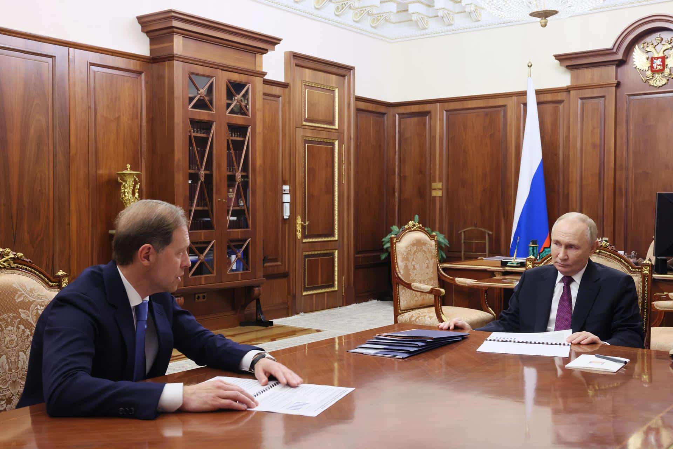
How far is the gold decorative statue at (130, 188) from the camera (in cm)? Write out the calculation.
Edges: (127, 164), (134, 202)
True span ≈ 31.3 cm
Apparent span = sqrt((134 - 127)^2 + (202 - 164)^2) = 39 px
Focal length ≈ 700 px
Depth = focal length * true span / apparent span = 700 * 31.3 / 39 = 561.8 cm
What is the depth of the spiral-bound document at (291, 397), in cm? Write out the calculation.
Edges: (210, 379), (352, 391)
True span ≈ 36.0 cm
Apparent span = sqrt((352 - 210)^2 + (391 - 379)^2) = 143 px
Depth = focal length * true span / apparent span = 700 * 36.0 / 143 = 176.2 cm
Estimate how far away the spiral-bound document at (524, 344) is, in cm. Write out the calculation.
Edges: (478, 347), (570, 346)
True span ≈ 32.1 cm
Apparent span = sqrt((570 - 478)^2 + (347 - 346)^2) = 92 px
Depth = focal length * true span / apparent span = 700 * 32.1 / 92 = 244.2 cm
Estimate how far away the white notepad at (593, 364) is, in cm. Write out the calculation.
Edges: (565, 367), (629, 360)
True span ≈ 19.5 cm
Apparent span = sqrt((629 - 565)^2 + (367 - 360)^2) = 64 px
Depth = focal length * true span / apparent span = 700 * 19.5 / 64 = 213.3 cm
